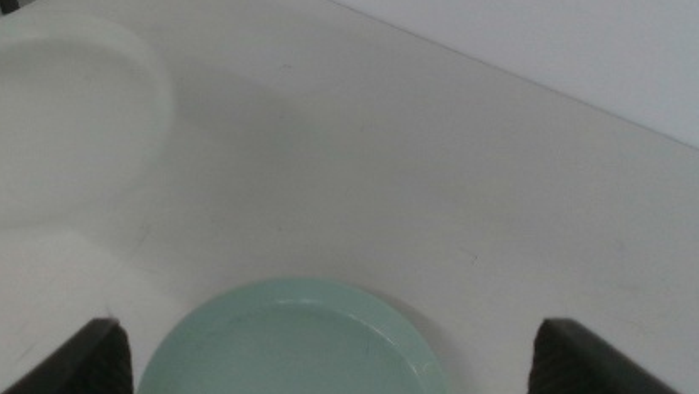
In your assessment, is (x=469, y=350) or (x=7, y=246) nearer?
(x=469, y=350)

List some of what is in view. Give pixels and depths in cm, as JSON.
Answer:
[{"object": "mint green bowl", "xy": [290, 377], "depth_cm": 48.7}, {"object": "white bowl", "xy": [31, 115], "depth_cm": 54.1}]

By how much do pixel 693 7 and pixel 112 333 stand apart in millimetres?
578

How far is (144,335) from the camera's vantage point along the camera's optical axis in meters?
0.509

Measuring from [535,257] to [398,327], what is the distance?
123 millimetres

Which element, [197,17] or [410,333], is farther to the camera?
[197,17]

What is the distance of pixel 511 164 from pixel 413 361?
202mm

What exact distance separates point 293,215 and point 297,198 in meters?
0.017

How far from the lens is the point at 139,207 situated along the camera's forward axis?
58.5 centimetres

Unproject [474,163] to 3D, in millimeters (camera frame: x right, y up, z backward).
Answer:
(99, 27, -619)

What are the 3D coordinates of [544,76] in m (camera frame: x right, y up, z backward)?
(0.172, 0.107, -0.693)

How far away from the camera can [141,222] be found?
575mm

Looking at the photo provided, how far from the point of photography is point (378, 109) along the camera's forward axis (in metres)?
0.661

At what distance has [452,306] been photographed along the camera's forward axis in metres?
0.530

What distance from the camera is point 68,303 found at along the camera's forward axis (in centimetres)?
52.6

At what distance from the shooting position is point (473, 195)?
595 millimetres

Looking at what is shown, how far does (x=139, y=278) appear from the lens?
0.541 m

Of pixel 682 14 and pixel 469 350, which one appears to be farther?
pixel 682 14
